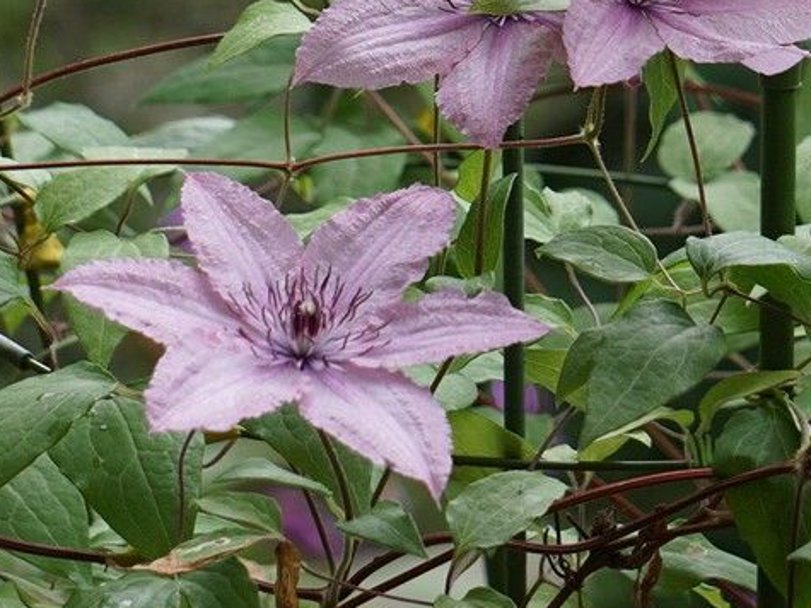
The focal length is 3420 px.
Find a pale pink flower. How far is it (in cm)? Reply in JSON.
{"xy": [304, 320], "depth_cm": 80.2}
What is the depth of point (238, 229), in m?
0.83
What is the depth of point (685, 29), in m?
0.80
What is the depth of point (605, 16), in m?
0.80
